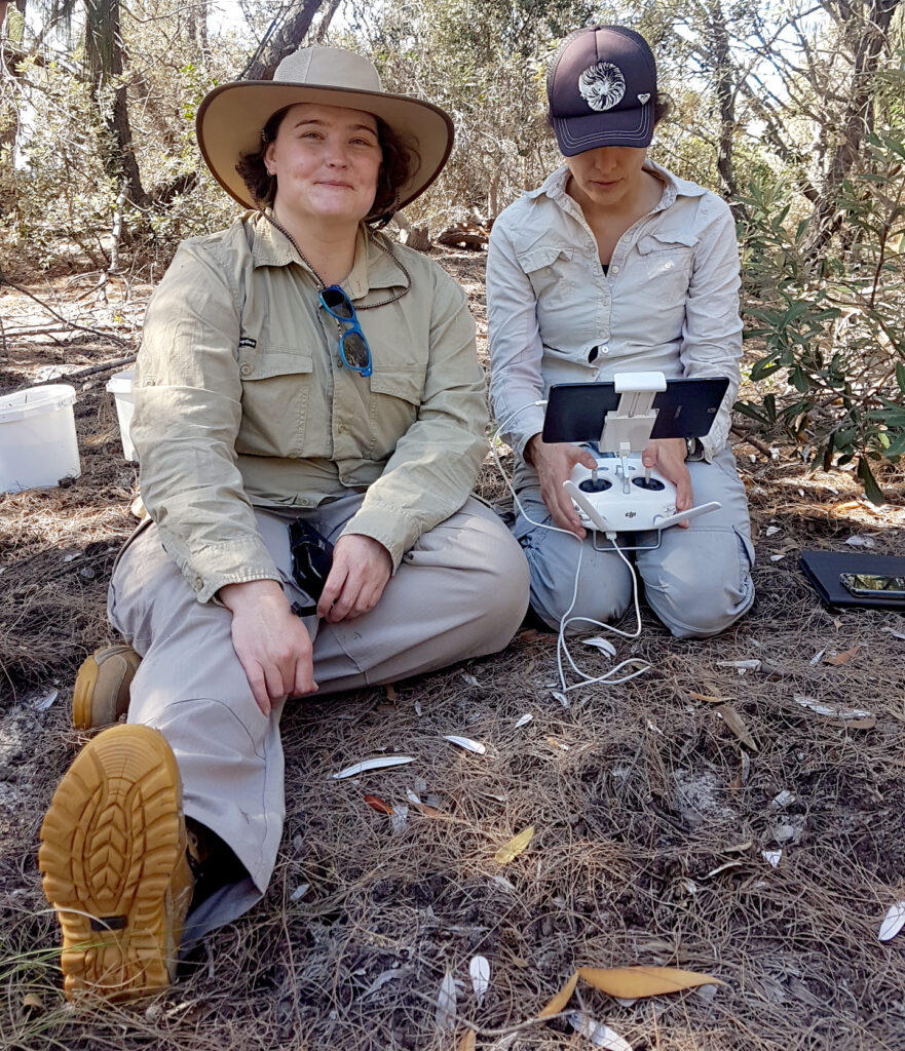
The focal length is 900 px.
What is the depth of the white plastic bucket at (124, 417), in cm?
336.5
